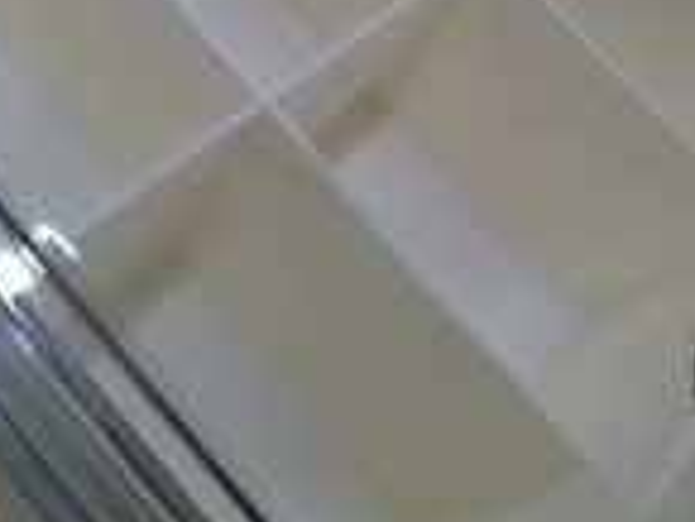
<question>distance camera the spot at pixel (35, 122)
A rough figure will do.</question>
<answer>Estimated at 17 cm.</answer>
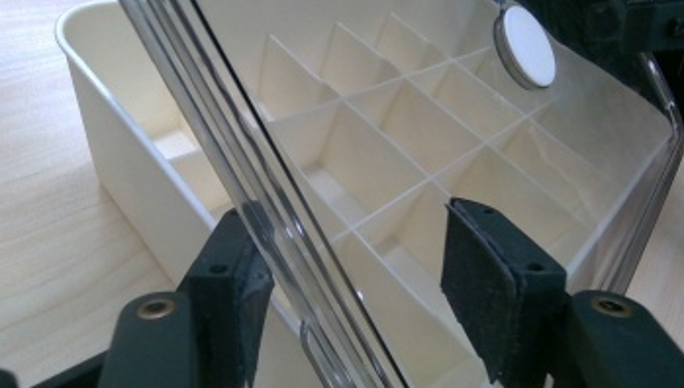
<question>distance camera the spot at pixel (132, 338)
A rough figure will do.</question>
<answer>Estimated at 6 cm.</answer>
